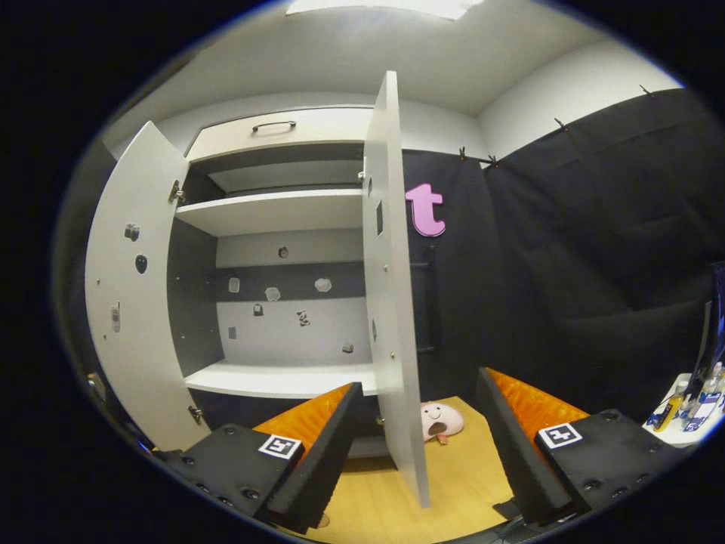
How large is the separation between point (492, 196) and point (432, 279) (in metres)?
0.606

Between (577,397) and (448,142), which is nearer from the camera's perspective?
(577,397)

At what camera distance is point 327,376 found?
568mm

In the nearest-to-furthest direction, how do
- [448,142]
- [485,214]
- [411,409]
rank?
[411,409], [485,214], [448,142]

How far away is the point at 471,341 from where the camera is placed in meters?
1.015

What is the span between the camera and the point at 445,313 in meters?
1.035

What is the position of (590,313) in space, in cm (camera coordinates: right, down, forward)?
(82.1, 17.5, 57.5)

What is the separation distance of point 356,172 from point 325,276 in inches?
15.00

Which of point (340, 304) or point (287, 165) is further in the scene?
point (340, 304)

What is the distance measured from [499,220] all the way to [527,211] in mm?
168

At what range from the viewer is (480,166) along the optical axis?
1090 mm

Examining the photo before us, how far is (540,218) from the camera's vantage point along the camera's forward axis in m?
0.813

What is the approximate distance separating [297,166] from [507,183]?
3.280 feet

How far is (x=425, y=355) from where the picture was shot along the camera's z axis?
3.401 feet

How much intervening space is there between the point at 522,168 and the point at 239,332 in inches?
55.13

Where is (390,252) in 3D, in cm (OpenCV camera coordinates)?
(2.3, -1.9, 20.5)

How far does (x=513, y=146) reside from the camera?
1.140 metres

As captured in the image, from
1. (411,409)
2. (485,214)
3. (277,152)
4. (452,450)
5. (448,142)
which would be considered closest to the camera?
(411,409)

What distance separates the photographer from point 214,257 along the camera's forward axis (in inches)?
27.61

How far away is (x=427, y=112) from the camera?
1432mm

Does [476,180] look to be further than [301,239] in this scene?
Yes

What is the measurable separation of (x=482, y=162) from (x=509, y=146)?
38.6 centimetres

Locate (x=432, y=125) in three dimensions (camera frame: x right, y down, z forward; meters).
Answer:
(0.446, -1.226, 1.419)
